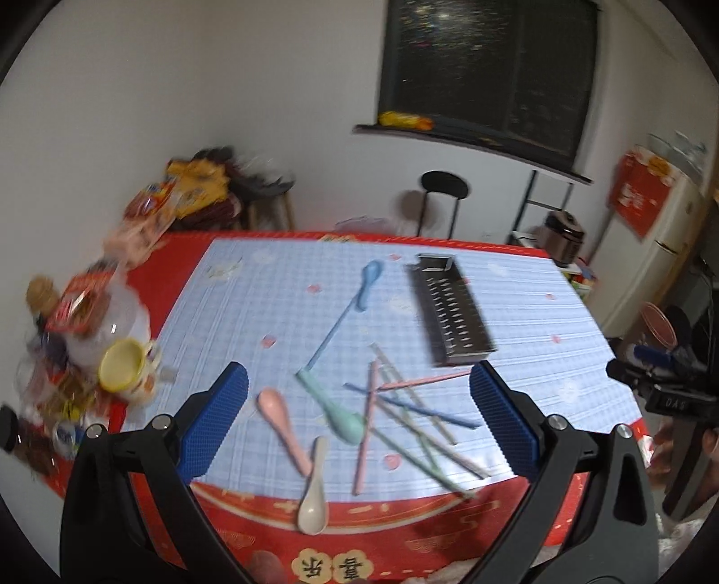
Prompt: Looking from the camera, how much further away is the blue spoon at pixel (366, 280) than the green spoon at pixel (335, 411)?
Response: Approximately 222mm.

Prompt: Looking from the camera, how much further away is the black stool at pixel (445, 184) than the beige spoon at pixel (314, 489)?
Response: Approximately 920mm.

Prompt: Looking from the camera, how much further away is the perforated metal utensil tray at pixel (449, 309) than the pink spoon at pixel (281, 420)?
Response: Approximately 213mm.

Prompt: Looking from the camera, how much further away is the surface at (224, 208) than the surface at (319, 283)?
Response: Approximately 256mm.

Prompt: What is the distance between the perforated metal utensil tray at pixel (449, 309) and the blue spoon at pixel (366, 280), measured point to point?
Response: Approximately 188mm.

